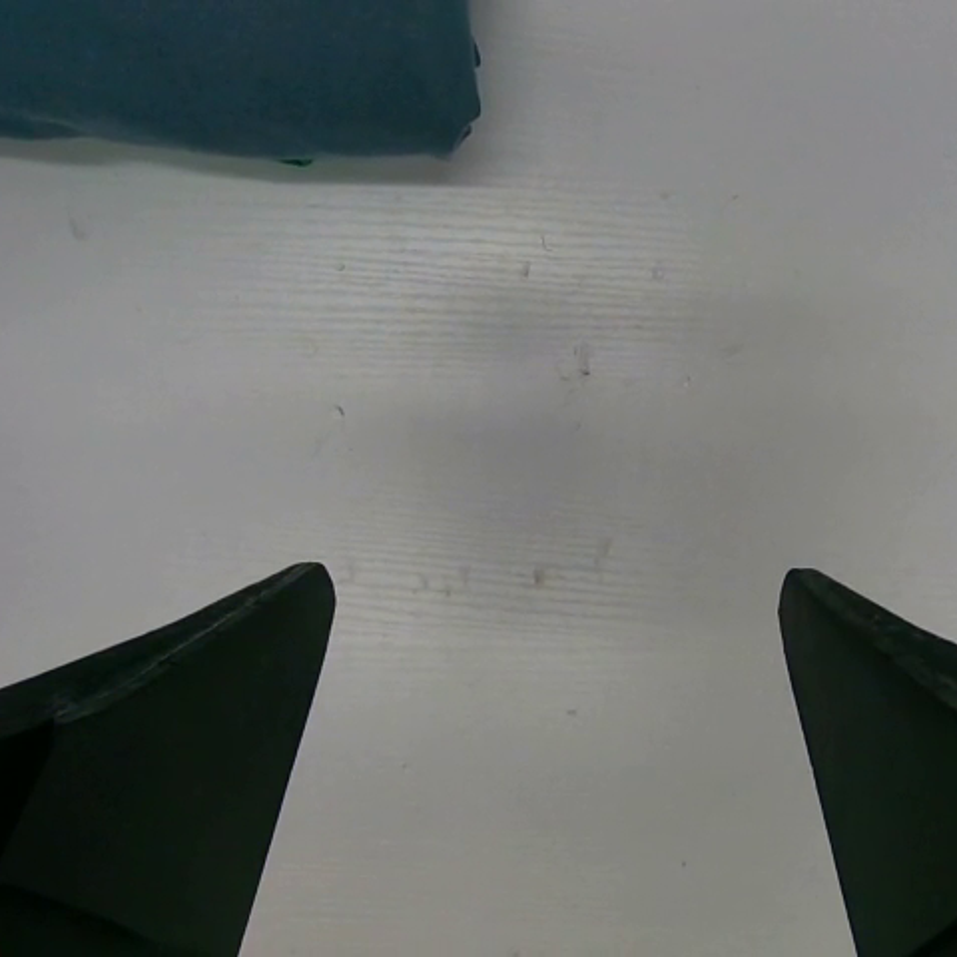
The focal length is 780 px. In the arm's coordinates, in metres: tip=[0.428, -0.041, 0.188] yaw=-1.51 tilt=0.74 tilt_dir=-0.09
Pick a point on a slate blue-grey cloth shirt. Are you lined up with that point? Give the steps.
Slate blue-grey cloth shirt: at (244, 78)
Going straight down, the gripper lands at: (516, 471)
Offset right in the image ≈ -0.077 m
Offset up in the image ≈ 0.119 m
Image right, in the arm's axes = (cos(yaw), sin(yaw)) = (cos(-1.51), sin(-1.51)) = (0.061, -0.998)
Image up, in the arm's axes = (-sin(yaw), cos(yaw)) = (0.998, 0.061)
Move = offset right · image right + offset up · image up = -0.077 · (0.061, -0.998) + 0.119 · (0.998, 0.061) = (0.114, 0.084) m
New position = tip + move = (0.428, -0.041) + (0.114, 0.084) = (0.542, 0.043) m
Distance to move = √(0.114² + 0.084²) = 0.142 m
Lined up (within 0.02 m)? 0.142 ≥ 0.02, so no
